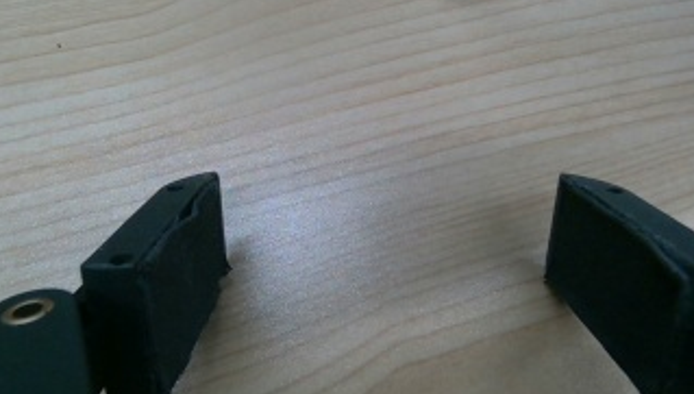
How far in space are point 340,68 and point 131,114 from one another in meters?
0.058

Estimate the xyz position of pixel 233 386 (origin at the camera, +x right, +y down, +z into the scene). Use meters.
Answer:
(-0.022, 0.037, 0.094)

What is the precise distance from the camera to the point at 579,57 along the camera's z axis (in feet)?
0.441

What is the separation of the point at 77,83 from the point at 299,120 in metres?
0.063

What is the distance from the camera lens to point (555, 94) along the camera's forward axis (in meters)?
0.128

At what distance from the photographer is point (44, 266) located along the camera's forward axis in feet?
0.338

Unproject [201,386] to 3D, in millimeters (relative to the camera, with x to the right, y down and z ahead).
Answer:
(-29, 37, 94)

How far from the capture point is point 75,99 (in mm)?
124

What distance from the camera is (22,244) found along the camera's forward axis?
4.14 inches

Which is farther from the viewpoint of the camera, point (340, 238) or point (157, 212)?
point (340, 238)

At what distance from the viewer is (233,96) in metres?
0.126

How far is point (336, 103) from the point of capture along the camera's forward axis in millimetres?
125

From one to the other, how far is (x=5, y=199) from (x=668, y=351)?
0.135m

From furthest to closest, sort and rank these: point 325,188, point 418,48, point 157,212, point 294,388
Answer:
point 418,48, point 325,188, point 294,388, point 157,212

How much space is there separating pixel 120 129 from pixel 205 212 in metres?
0.056

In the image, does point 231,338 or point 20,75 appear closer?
point 231,338

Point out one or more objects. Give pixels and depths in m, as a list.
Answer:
- bare light wooden counter (314, 79): 0.129 m

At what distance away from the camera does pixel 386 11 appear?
0.462ft
